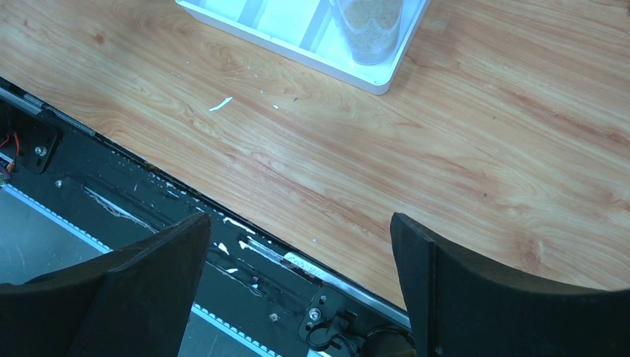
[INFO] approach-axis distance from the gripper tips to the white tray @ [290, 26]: 30 centimetres.
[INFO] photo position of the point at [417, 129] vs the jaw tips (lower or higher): Higher.
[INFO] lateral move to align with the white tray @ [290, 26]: 2 centimetres to the left.
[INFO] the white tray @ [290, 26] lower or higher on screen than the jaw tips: Higher.
